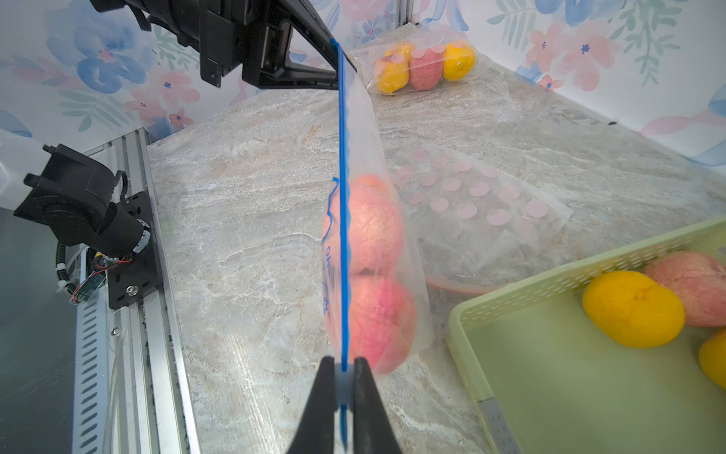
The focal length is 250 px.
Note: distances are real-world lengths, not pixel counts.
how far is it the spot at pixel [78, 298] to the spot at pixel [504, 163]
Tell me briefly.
Best guess: 651mm.
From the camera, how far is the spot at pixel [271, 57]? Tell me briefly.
It's roughly 198mm from the lens.
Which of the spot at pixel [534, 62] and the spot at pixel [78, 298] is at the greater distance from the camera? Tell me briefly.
The more distant is the spot at pixel [534, 62].
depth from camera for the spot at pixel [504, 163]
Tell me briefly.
Looks like 406mm.
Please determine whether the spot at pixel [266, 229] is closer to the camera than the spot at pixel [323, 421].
no
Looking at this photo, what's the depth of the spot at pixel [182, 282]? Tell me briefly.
369mm, roughly.
